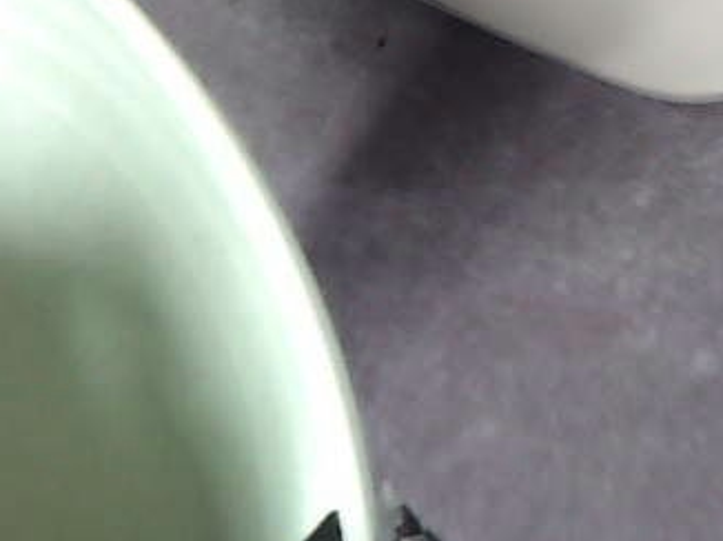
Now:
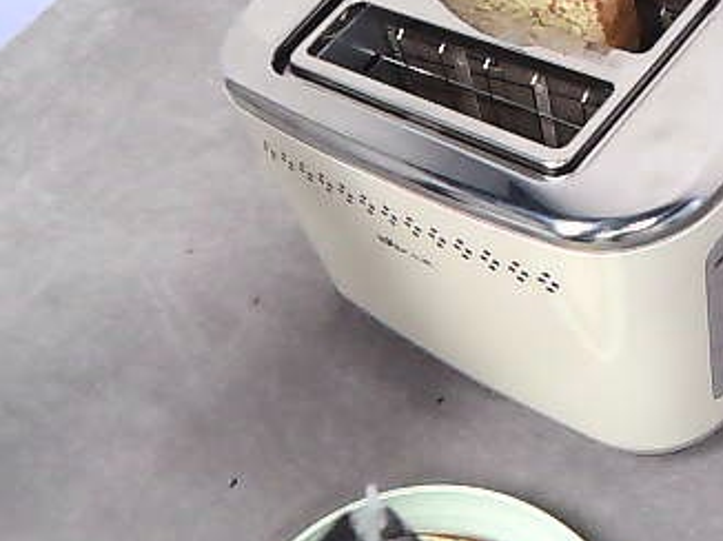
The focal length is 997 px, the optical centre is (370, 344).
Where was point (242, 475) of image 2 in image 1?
hidden
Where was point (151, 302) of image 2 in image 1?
out of view
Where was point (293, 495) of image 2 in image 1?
hidden
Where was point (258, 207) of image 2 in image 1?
out of view
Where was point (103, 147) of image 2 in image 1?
out of view
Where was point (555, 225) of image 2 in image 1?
out of view
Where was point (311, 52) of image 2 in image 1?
out of view
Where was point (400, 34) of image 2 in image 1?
out of view
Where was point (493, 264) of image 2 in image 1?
out of view
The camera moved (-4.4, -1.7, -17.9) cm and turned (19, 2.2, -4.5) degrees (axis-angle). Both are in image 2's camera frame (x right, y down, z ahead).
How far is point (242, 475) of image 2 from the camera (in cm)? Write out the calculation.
In image 1: hidden, so can't triangulate
Depth by eye ≈ 55.2 cm
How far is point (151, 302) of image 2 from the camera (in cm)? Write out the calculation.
In image 1: out of view, so can't triangulate
Depth by eye ≈ 64.8 cm
